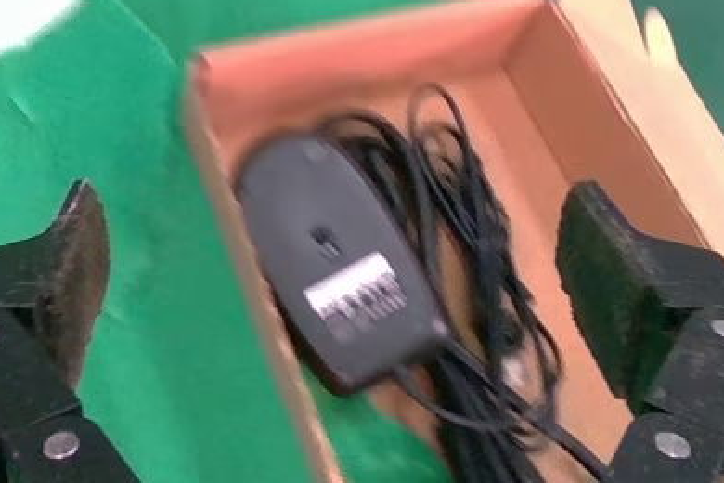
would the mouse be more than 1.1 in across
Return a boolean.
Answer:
True
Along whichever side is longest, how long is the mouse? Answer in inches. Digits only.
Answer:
4.2
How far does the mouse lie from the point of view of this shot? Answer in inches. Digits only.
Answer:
12.7
